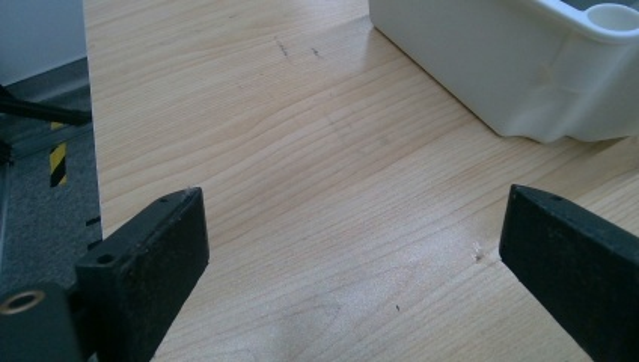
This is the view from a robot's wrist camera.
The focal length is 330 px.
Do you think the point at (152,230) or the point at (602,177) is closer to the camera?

the point at (152,230)

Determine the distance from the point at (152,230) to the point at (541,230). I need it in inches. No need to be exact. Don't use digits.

four inches

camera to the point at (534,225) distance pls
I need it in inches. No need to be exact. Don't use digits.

three inches

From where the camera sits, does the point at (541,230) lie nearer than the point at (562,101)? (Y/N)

Y

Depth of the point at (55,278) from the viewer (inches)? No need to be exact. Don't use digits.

thirty-three inches

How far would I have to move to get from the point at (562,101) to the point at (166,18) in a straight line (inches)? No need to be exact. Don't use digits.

twelve inches

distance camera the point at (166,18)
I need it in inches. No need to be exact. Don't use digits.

twelve inches

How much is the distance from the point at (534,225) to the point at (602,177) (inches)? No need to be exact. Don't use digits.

five inches

